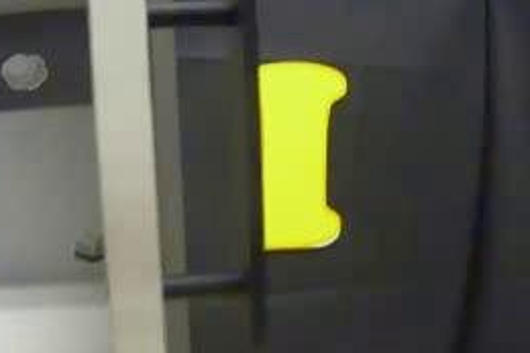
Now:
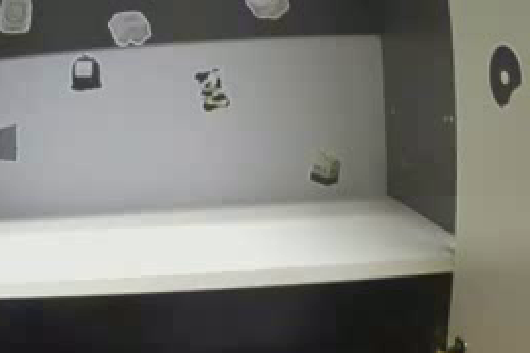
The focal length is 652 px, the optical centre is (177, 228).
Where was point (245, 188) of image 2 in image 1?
[11, 269]
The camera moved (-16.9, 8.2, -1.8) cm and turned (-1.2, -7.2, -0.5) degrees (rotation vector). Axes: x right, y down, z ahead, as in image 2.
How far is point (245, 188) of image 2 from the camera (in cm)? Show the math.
Match in image 1: (11, 269)
Lens distortion: too large to triangulate
Depth ≈ 73.0 cm
